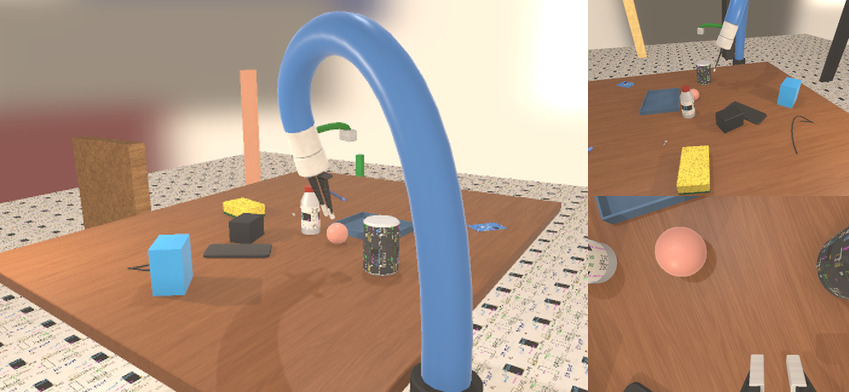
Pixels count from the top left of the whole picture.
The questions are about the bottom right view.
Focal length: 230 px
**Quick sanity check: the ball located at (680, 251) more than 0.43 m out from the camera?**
No.

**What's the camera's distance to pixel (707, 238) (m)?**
Approx. 0.268 m.

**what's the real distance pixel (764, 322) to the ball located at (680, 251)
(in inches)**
Approx. 4.7 in.

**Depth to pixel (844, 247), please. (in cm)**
Approx. 15.1 cm.

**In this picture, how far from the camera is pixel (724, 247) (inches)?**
Approx. 10.4 in.

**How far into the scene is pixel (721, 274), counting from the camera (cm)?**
Approx. 26.7 cm.

